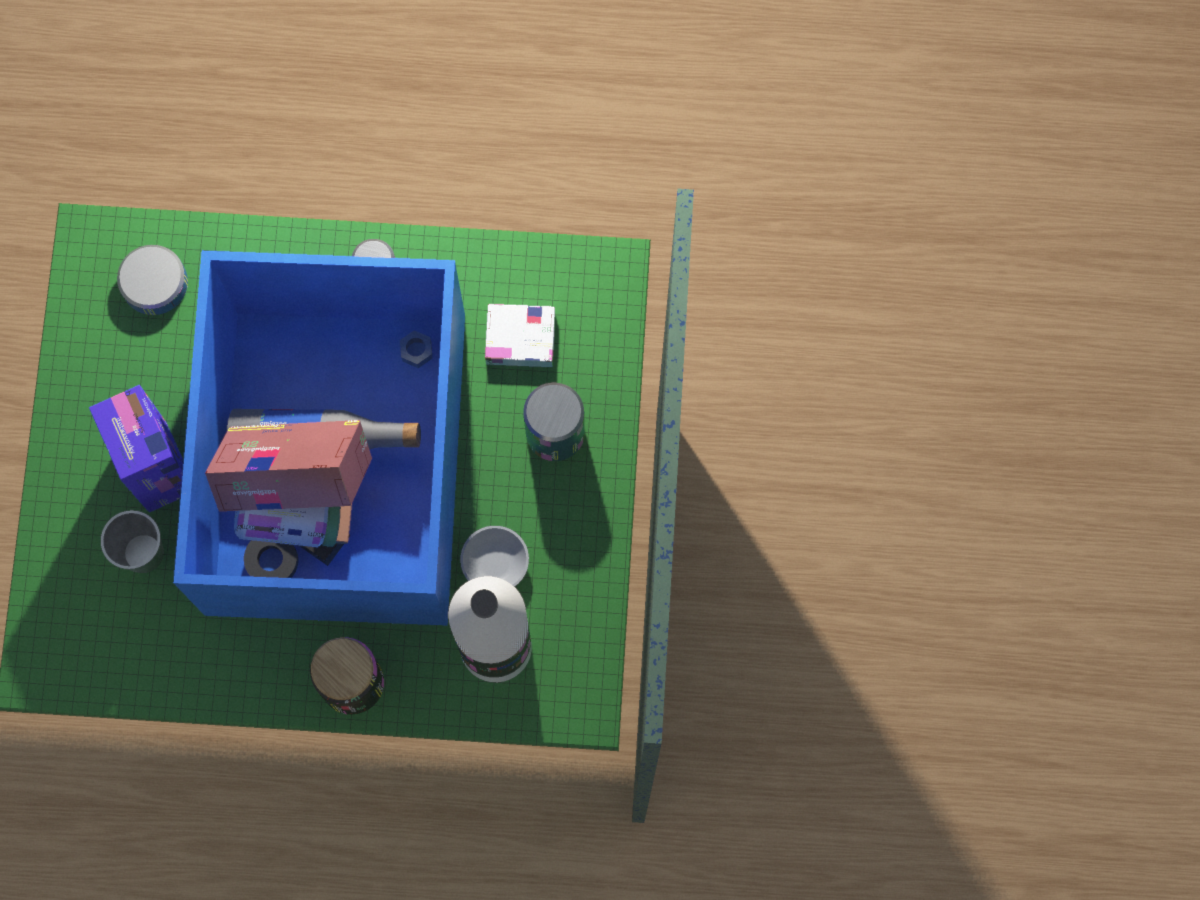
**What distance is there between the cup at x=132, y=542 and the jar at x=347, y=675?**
36 cm

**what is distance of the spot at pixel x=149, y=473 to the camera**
280 cm

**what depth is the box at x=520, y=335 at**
297 cm

